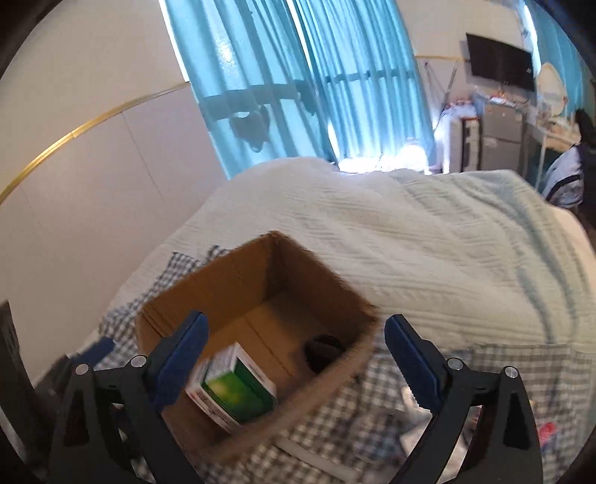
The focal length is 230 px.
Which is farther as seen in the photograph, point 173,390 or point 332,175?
point 332,175

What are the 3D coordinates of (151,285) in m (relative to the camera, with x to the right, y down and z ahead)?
(-0.396, 0.094, 0.531)

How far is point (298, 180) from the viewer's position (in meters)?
0.729

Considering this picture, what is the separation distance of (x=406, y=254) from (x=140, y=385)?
0.458m

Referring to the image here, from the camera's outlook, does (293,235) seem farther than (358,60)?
No

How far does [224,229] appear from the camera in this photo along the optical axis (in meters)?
0.673

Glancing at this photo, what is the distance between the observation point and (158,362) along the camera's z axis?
0.219 ft

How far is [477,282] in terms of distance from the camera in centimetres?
33.3

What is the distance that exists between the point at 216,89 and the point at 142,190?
0.756 meters

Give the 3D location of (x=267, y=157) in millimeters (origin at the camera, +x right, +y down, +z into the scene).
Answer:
(-181, -566, 1302)

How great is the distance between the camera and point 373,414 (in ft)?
0.836

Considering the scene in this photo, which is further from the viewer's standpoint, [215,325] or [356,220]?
[356,220]

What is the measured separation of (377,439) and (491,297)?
307 mm

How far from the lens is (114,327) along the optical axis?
42.6cm

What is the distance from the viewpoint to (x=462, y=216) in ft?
1.536

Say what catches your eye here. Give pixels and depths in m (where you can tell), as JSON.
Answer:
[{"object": "open cardboard box", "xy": [175, 298], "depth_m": 0.312}, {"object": "checked cloth", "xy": [484, 365]}, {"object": "pale quilted bedspread", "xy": [409, 242], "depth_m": 0.444}]

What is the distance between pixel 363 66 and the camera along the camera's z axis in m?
1.559

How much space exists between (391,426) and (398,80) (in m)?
2.344
